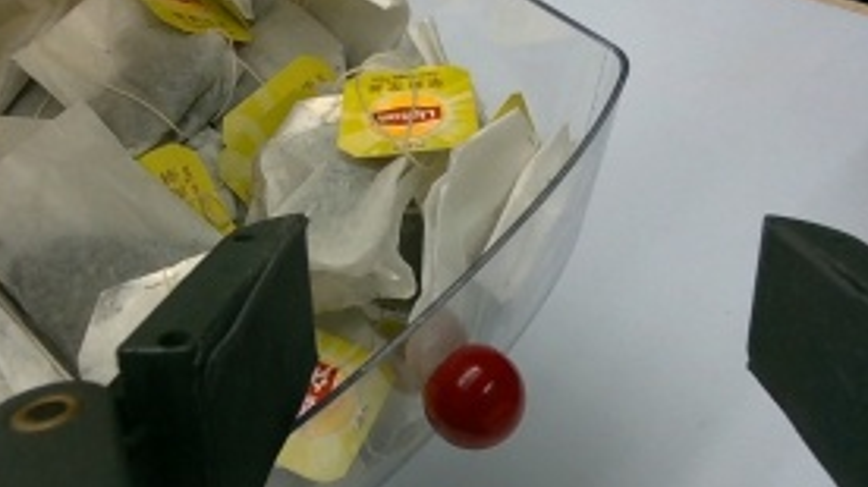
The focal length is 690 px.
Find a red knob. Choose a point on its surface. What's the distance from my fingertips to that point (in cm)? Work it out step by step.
Where the fingertips would meet: pixel (539, 256), depth ≈ 11.4 cm
Red knob: pixel (473, 394), depth ≈ 11.1 cm
Forward = object depth - fingertip depth = 11.1 - 11.4 = -0.3 cm
Right of the fingertips ≈ -1.1 cm
Down from the fingertips ≈ 2.2 cm
Straight-line distance = √(forward² + right² + down²) = √((-0.3)² + (-1.1)² + 2.2²) = 2.5 cm
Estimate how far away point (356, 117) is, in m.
0.15
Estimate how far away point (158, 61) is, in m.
0.16
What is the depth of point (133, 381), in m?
0.07
